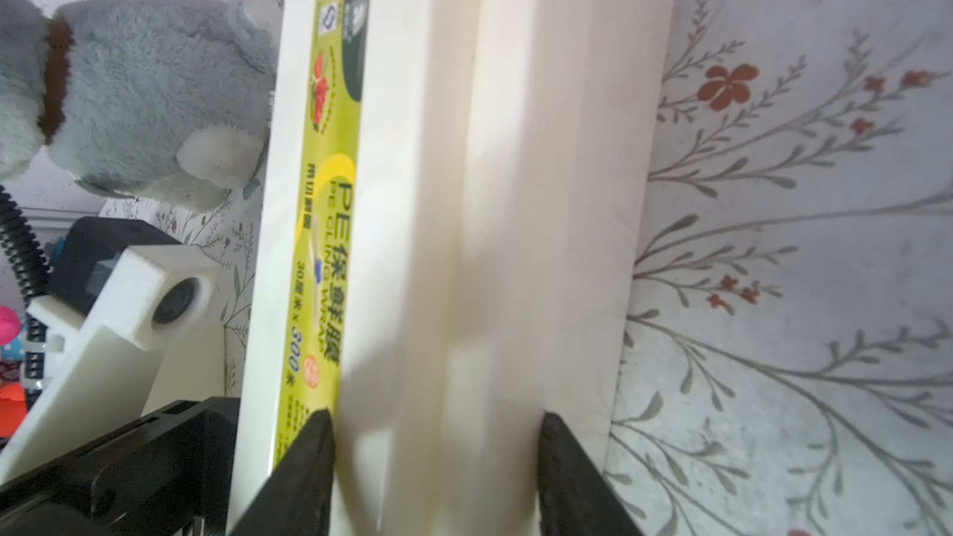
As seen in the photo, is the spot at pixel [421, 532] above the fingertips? No.
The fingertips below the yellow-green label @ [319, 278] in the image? Yes.
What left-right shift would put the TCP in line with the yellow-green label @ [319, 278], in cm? Close to 3.2 cm left.
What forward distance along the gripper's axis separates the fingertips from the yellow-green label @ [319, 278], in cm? The yellow-green label @ [319, 278]: 2.6 cm.
